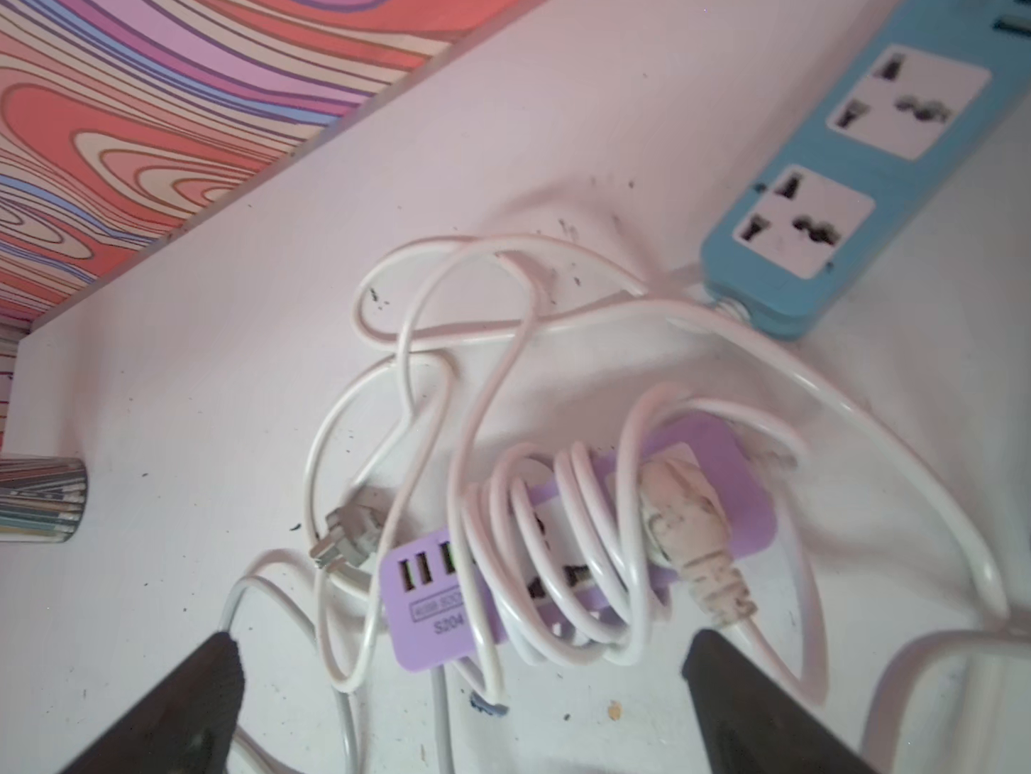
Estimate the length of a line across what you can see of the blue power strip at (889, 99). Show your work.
True size ≈ 5.4 cm
Edge pixels: (850, 65), (960, 161)
Size in the image = √((960 - 850)² + (161 - 65)²) = 146 px
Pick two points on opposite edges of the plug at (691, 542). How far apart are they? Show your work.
True size ≈ 2.4 cm
Edge pixels: (654, 555), (729, 530)
Size in the image = √((729 - 654)² + (555 - 530)²) = 79 px
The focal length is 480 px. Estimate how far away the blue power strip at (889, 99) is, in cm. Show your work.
Depth = focal length × true size / size in the image = 480 × 5.4 / 146 = 17.8 cm
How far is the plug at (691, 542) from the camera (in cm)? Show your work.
Depth = focal length × true size / size in the image = 480 × 2.4 / 79 = 14.6 cm
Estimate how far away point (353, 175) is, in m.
0.384
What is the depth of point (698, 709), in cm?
9.3
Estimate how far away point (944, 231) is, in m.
0.189
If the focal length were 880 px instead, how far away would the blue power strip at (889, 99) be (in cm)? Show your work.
Depth = focal length × true size / size in the image = 880 × 5.4 / 146 = 32.5 cm
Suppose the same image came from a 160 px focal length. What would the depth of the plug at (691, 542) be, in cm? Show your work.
Depth = focal length × true size / size in the image = 160 × 2.4 / 79 = 4.9 cm
